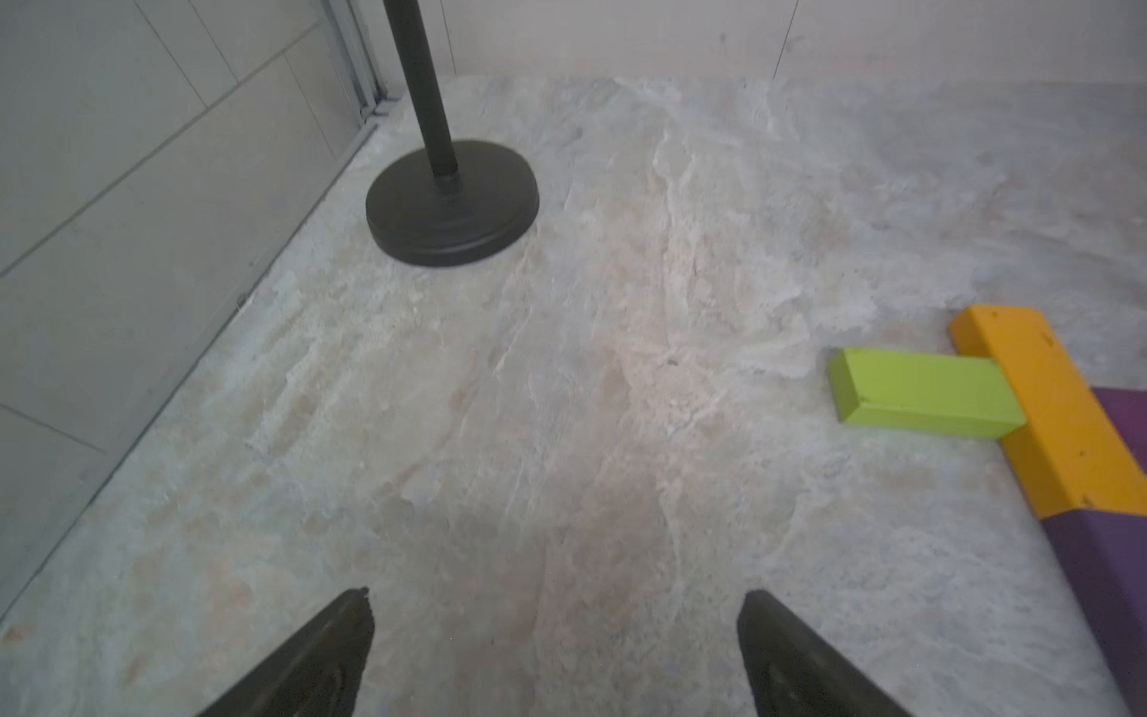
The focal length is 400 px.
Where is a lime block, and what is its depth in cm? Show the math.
Pixel: (919, 395)
Edges: (924, 432), (931, 354)
Span in the image = √((931 − 924)² + (432 − 354)²) = 78 px
Actual span ≈ 3.0 cm
Distance = focal length × actual span ÷ span in the image = 400 × 3.0 ÷ 78 = 15.4 cm
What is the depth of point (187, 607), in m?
0.147
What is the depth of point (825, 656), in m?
0.070
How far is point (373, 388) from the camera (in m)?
0.193
